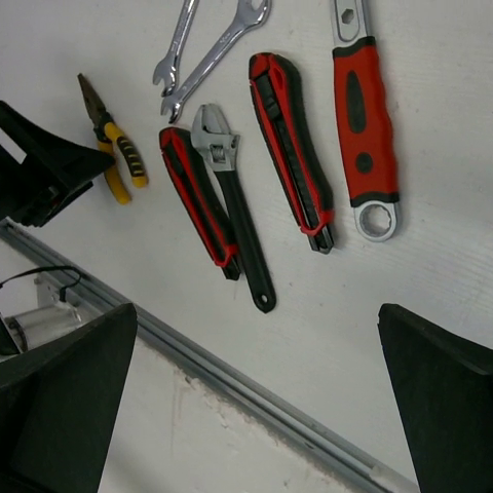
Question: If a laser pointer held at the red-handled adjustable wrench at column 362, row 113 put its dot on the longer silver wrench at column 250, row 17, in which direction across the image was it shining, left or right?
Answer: Left

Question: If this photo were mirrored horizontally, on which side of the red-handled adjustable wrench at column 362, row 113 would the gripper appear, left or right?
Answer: Right

